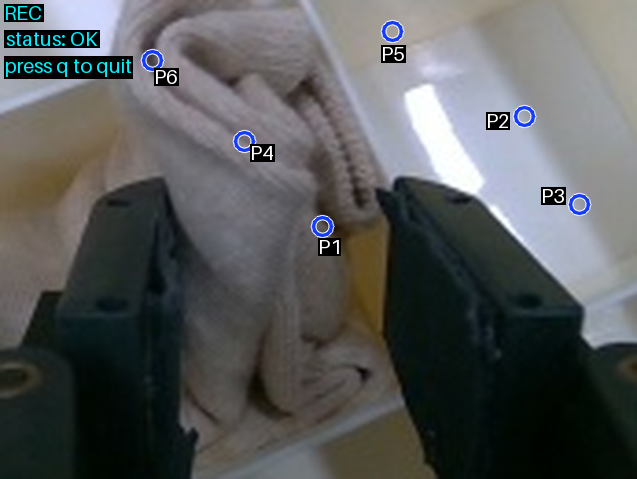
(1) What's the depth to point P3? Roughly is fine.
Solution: ~0.16 m
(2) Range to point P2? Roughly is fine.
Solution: ~0.17 m
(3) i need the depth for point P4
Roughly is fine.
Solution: ~0.08 m
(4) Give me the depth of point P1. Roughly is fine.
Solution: ~0.09 m
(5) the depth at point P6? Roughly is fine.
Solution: ~0.08 m
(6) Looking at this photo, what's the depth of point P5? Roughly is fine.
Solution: ~0.15 m
